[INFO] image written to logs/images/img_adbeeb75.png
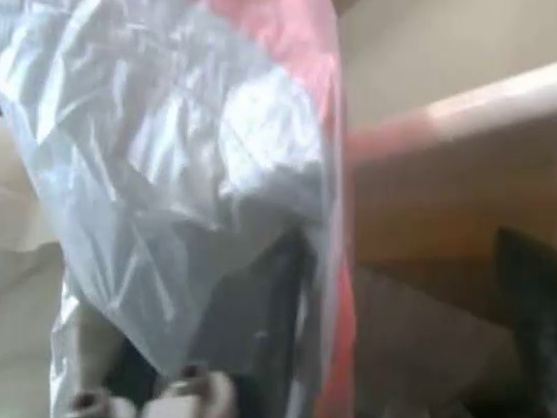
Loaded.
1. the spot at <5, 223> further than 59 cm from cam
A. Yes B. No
B. No
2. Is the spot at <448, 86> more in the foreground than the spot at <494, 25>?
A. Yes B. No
B. No
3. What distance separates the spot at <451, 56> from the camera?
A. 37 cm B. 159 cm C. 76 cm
A. 37 cm
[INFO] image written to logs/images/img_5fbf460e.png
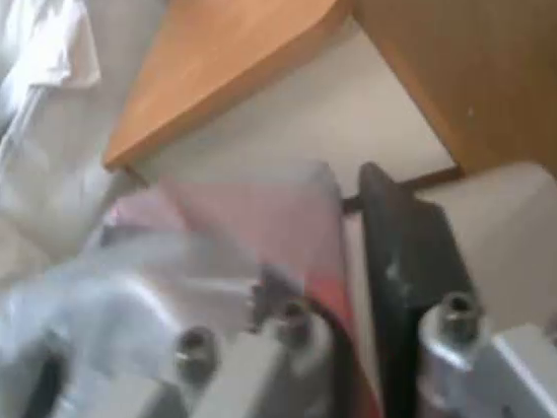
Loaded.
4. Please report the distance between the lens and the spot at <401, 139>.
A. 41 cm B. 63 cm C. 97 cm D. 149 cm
A. 41 cm
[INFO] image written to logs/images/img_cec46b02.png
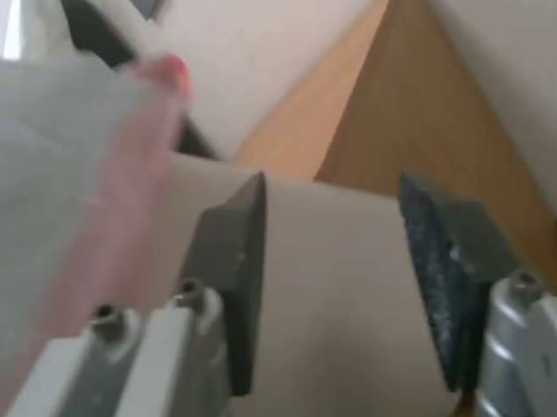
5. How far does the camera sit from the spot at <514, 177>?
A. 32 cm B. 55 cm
B. 55 cm
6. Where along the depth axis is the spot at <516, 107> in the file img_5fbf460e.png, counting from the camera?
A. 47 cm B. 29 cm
A. 47 cm
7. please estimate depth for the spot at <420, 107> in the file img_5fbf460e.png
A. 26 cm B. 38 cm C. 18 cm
B. 38 cm
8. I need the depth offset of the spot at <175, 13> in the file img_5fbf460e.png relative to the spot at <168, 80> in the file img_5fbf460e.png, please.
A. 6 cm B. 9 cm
B. 9 cm
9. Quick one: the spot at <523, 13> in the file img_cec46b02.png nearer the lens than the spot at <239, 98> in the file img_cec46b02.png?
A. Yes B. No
A. Yes
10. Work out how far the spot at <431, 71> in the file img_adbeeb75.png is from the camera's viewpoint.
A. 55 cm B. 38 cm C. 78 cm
B. 38 cm
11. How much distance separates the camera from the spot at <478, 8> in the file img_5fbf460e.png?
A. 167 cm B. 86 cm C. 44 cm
C. 44 cm
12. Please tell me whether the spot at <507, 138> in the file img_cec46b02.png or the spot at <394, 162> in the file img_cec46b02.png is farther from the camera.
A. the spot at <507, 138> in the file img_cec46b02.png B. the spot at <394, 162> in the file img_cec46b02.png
A. the spot at <507, 138> in the file img_cec46b02.png
